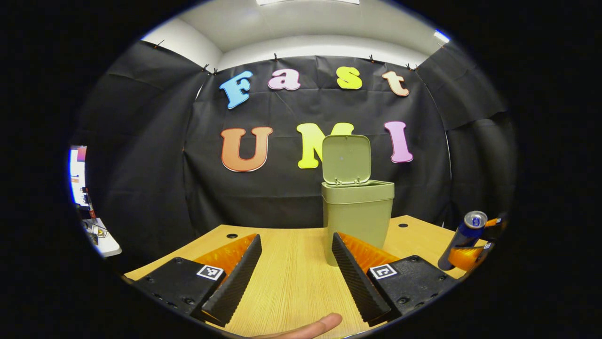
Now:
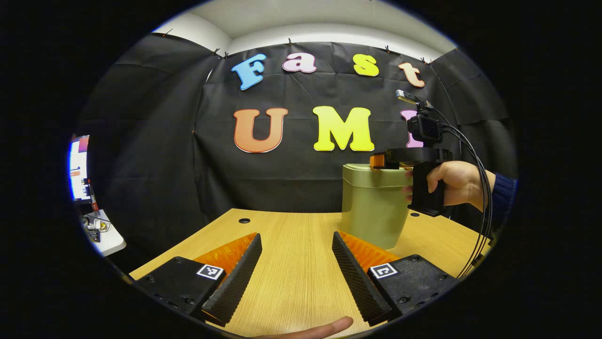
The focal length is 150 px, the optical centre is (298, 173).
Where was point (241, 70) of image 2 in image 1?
[229, 88]
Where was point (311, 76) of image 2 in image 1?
[295, 93]
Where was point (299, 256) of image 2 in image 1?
[281, 270]
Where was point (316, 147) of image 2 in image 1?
[300, 164]
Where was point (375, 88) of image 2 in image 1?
[358, 101]
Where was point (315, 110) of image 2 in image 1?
[299, 128]
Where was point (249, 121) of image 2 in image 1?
[236, 141]
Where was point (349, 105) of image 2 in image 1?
[332, 120]
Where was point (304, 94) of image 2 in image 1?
[288, 112]
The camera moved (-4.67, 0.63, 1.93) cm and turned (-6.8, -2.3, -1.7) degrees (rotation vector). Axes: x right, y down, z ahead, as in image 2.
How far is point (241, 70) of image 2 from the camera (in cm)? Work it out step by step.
Same point in image 1: (229, 88)
Lens distortion: too large to triangulate
Depth by eye: about 68.7 cm
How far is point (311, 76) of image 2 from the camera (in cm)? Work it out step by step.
Same point in image 1: (295, 93)
Lens distortion: too large to triangulate
Depth by eye: about 71.7 cm
